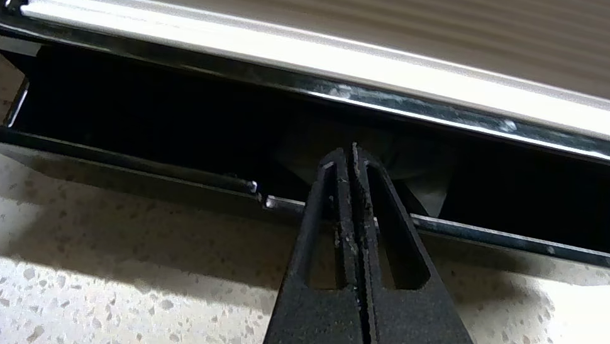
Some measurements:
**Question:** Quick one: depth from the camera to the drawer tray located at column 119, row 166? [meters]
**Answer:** 0.119 metres.

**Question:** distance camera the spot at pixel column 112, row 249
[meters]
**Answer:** 0.165 metres.

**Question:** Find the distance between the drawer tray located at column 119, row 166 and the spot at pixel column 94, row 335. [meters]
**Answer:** 0.078 metres.

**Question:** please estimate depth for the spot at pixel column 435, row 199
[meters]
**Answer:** 0.153 metres.

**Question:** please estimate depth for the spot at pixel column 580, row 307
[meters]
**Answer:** 0.164 metres.

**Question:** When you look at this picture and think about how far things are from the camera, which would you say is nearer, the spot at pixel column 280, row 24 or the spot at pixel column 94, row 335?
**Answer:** The spot at pixel column 280, row 24.

